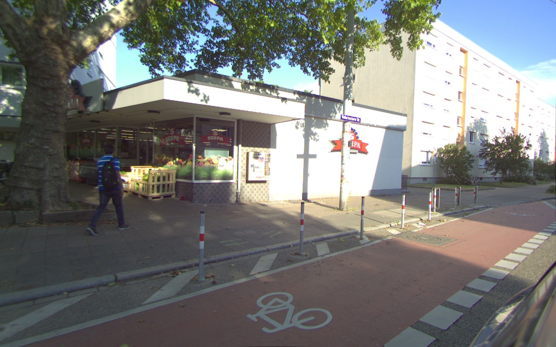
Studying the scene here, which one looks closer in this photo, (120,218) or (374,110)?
(120,218)

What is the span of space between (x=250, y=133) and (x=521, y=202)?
15.4 metres

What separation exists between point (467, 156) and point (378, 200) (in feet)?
64.7

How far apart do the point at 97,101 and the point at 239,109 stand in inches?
185

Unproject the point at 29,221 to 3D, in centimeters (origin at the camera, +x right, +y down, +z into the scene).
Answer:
(-500, 102, 589)

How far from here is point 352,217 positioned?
8.81 meters

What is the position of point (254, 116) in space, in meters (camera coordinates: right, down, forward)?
(-0.67, -1.77, 9.77)

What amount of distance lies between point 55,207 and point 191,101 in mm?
3838

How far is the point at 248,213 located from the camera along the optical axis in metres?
8.39

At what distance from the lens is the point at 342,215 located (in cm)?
893

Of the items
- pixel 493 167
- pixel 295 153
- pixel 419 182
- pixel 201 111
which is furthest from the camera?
pixel 493 167

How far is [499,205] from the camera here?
14009 mm

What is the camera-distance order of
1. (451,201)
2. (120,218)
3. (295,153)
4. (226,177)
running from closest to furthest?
(120,218) < (226,177) < (295,153) < (451,201)

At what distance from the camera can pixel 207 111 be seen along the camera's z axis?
907 cm

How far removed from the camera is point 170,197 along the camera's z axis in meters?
10.1

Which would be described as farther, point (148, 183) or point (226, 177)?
point (226, 177)

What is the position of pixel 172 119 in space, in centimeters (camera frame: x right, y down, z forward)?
(-397, -190, 1116)

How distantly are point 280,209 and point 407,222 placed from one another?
391 centimetres

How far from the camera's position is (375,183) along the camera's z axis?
15.0m

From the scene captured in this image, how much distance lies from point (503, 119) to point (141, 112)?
1833 inches

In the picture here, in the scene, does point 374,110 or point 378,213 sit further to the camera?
point 374,110

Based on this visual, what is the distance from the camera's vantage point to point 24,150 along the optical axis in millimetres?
6080

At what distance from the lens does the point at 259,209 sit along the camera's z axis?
365 inches
